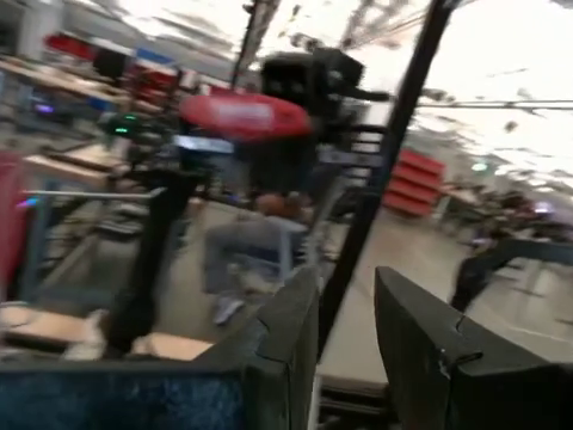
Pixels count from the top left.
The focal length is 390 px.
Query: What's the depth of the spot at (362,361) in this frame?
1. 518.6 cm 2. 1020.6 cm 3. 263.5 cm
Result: 3
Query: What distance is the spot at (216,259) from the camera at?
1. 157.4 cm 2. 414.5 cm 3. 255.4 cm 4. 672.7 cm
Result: 3
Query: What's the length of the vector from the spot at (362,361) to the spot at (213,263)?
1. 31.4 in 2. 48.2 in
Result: 2
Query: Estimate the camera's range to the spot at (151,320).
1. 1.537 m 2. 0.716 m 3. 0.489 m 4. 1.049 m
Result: 2
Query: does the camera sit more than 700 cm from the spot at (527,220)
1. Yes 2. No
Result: 2
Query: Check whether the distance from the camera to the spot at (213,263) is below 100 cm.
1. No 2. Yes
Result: 1
